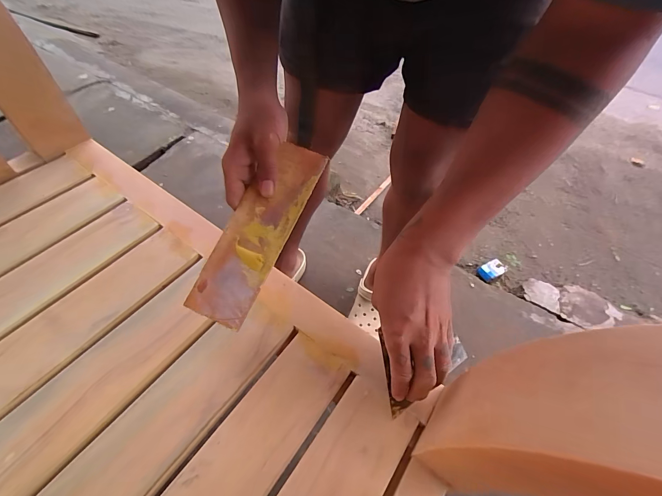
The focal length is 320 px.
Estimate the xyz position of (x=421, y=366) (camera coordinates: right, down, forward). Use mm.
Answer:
(80, 105, 287)

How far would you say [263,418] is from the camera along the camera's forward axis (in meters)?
0.323

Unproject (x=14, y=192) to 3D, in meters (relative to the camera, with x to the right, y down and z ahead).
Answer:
(-0.472, -0.082, 0.485)

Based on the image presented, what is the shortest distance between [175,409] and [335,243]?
2.198 feet

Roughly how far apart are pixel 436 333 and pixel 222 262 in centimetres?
21.2

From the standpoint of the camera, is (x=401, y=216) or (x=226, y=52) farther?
(x=226, y=52)

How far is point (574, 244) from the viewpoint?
125.7 cm

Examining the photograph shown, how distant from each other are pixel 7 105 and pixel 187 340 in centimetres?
47.0

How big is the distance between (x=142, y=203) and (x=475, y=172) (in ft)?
1.460

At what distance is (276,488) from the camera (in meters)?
0.292

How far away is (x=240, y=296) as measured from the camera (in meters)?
0.307

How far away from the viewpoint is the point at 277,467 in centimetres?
30.0

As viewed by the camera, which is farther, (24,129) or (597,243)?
(597,243)

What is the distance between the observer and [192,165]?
1.164 meters

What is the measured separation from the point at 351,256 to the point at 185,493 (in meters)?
0.712

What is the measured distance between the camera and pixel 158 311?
0.380m

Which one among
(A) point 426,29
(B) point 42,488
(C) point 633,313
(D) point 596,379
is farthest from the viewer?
(C) point 633,313

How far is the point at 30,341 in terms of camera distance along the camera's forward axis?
35.3 cm

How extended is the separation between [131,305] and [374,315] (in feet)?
1.770

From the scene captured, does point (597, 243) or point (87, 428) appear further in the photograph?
point (597, 243)

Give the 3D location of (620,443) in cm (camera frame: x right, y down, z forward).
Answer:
(12.9, 8.7, 14.5)

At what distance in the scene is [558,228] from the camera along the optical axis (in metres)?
1.300

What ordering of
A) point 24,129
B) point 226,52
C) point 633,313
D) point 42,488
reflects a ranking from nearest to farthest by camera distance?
point 42,488
point 24,129
point 633,313
point 226,52
